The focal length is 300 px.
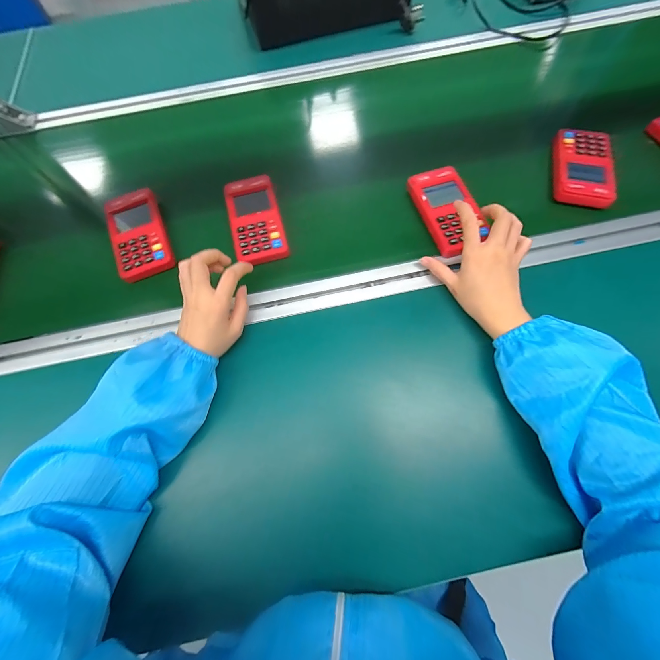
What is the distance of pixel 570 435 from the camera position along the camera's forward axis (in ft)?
0.880

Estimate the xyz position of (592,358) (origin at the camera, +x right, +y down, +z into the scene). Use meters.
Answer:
(0.236, 0.026, 0.267)

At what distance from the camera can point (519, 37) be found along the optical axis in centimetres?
52.8

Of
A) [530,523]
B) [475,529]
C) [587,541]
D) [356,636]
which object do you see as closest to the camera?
[356,636]

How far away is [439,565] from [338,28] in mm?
901

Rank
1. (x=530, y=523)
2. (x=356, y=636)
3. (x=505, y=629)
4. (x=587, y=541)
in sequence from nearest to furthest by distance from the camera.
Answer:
(x=356, y=636)
(x=587, y=541)
(x=530, y=523)
(x=505, y=629)

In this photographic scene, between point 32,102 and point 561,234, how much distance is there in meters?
0.955

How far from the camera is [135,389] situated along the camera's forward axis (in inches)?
10.74

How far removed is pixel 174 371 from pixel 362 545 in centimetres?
32.3

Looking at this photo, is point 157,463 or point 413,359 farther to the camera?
point 413,359

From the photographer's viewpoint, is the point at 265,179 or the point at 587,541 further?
the point at 265,179

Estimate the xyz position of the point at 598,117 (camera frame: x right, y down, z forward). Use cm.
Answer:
(58.4, -46.1, 64.6)

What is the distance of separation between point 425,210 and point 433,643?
44.4 cm

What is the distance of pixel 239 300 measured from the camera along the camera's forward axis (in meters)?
0.349

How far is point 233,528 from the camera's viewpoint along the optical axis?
0.338 m

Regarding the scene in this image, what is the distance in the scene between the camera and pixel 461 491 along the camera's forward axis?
37.4cm

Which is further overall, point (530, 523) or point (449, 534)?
point (449, 534)

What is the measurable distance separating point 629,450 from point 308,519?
0.345 metres

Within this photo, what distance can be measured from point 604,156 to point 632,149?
12.8 cm

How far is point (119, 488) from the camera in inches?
11.28

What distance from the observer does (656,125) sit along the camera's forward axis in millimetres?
445

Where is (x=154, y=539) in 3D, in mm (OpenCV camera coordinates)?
(-175, 207, 295)

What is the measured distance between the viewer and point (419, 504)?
0.395 meters
